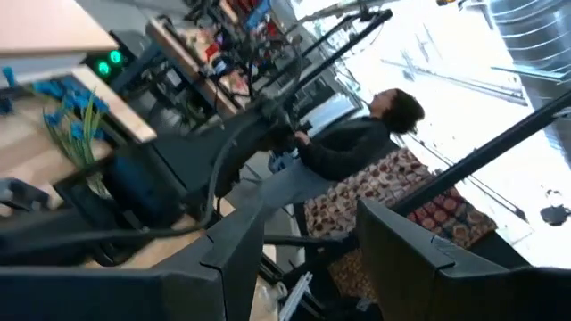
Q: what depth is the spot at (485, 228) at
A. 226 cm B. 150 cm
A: A
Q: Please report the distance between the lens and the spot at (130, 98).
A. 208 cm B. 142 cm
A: A
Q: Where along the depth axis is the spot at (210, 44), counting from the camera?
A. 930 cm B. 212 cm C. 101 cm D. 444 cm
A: B
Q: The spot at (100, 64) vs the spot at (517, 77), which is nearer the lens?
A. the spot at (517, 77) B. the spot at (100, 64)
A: B
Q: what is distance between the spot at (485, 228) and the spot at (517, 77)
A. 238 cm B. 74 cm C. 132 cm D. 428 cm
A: C
